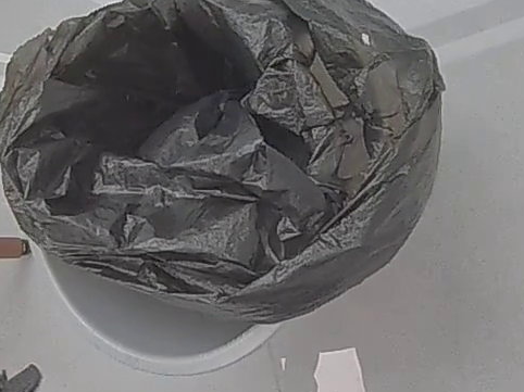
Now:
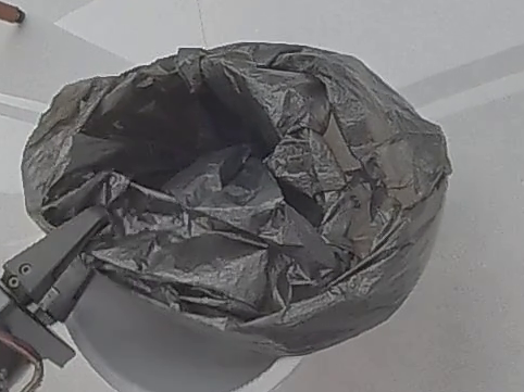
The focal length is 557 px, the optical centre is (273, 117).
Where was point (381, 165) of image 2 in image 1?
[369, 94]
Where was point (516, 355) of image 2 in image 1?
[517, 305]
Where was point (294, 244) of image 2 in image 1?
[280, 189]
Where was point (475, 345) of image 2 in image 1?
[475, 295]
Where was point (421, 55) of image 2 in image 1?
out of view
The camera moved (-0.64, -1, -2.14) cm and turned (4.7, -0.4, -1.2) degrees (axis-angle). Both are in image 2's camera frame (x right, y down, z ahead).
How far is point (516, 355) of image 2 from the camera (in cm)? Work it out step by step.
Match in image 1: (517, 305)
Lens distortion: too large to triangulate
Depth: about 44.1 cm
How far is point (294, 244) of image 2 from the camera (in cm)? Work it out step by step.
Match in image 1: (280, 189)
Lens distortion: small
Without the rotation = (280, 189) rotated by (-4.7, 0.4, 1.2) degrees = (282, 236)
Parallax in x = 282 - 294 = -12 px
Pixels from centre = 282 - 273 = 9 px
Depth = (focal length * move right - pixels from centre * move ahead) / parallax = (557 * (-0.64) - 9 * (-2.14)) / (-12) = (-356.48 - (-19.26)) / (-12) = -337.22 / (-12) = 28.1 cm
